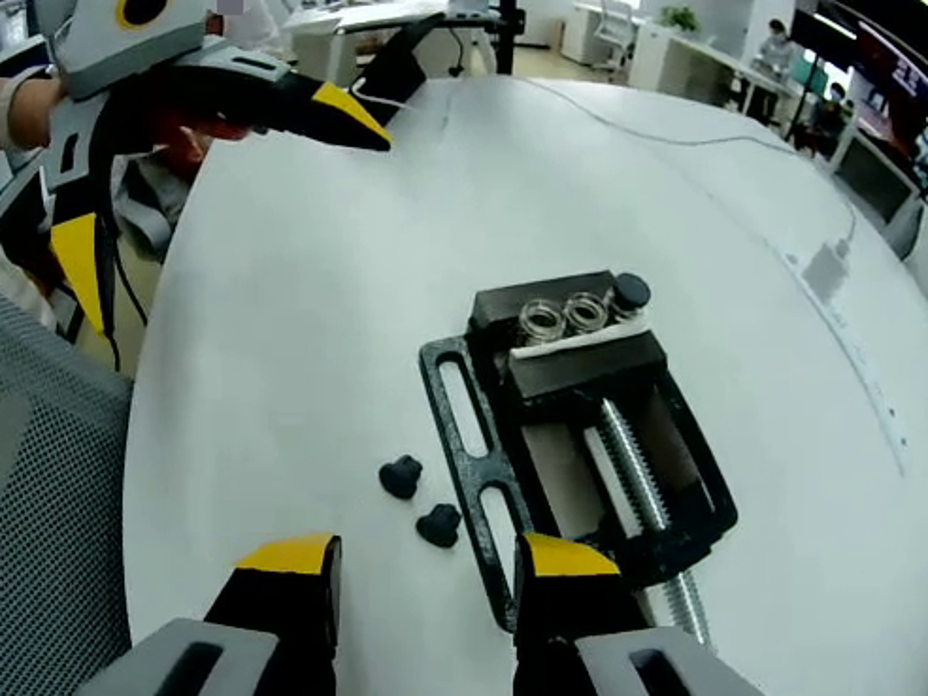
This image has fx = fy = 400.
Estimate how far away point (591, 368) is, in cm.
16.0
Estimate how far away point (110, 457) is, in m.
0.19
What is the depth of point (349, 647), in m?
0.13
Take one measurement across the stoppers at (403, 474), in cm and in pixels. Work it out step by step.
Real size ≈ 2.1 cm
Edges: (386, 492), (418, 460)
Size in the image = √((418 - 386)² + (492 - 460)²) = 45 px
